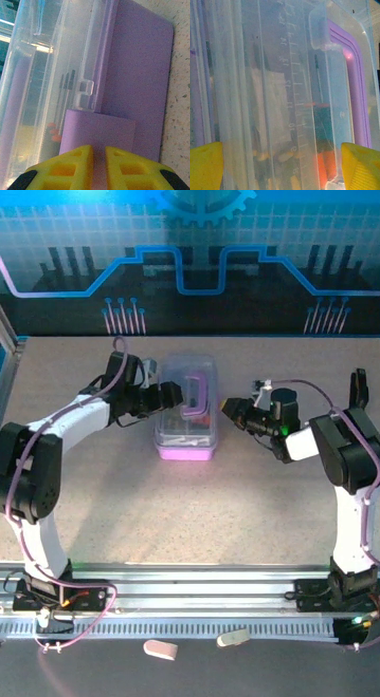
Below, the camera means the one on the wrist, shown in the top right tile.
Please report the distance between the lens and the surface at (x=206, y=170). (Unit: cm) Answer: About 7.1 cm.
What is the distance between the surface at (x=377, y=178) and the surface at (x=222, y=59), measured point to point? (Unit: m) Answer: My estimate is 0.078 m.
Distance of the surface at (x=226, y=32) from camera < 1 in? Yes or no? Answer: no
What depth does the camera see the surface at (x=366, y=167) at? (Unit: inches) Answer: That's 2.6 in.
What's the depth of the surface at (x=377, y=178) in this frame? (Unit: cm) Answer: The depth is 5.9 cm.
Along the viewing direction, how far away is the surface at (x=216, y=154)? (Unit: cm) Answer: 8.1 cm from the camera.
